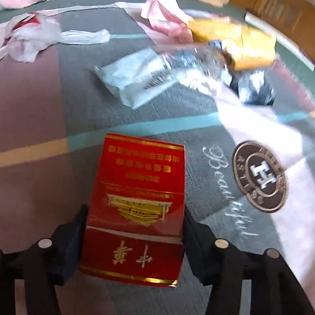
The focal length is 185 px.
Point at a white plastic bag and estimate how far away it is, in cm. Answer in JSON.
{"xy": [30, 35], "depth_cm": 15.6}
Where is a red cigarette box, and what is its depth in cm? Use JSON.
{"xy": [137, 197], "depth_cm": 10.5}
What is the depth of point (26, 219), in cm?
11.1
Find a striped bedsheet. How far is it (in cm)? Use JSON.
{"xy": [19, 209], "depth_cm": 11.3}
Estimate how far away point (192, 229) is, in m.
0.089
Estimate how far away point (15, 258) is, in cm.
6.6
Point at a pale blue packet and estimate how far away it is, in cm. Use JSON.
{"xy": [137, 74], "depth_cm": 15.8}
